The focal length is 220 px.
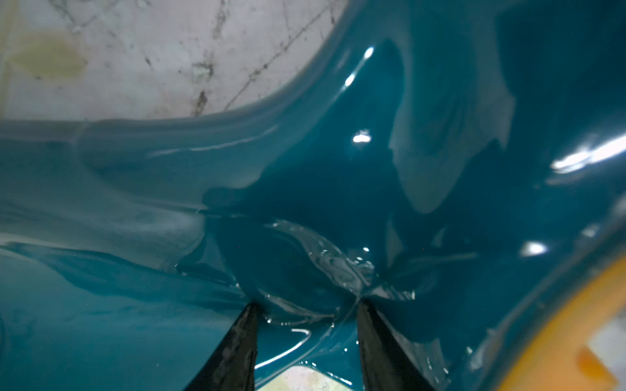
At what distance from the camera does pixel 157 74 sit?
0.088 meters

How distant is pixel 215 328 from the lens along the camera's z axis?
110mm

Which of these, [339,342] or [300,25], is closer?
[300,25]

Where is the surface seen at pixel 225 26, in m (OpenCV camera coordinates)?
(-0.031, -0.058, 0.083)

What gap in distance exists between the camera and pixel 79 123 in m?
0.094

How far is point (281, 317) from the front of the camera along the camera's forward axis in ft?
0.339

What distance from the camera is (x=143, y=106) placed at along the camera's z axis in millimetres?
91

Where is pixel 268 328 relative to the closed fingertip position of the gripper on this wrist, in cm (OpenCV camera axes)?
(-1.9, 1.0, 0.8)

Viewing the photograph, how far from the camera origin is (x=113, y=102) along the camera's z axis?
0.091 metres

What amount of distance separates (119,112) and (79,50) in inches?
0.94

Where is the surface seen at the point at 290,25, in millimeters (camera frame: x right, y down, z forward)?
(-7, -58, 82)

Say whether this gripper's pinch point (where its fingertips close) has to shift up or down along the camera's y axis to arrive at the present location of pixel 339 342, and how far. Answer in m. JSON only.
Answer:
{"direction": "down", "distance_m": 0.019}

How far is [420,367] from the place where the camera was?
0.375 feet

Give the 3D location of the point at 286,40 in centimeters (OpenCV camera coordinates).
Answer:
(-0.9, -5.3, 8.4)

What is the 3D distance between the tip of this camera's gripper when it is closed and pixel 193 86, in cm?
10.1

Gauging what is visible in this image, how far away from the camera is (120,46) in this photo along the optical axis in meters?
0.085

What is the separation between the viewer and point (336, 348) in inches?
4.22

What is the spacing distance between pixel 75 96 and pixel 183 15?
2.23 inches

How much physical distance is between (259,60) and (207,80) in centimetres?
2.2

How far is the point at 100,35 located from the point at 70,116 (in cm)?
3.5

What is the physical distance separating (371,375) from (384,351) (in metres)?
0.020

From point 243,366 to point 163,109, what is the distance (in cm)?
9.7

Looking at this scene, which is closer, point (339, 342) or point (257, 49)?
point (257, 49)
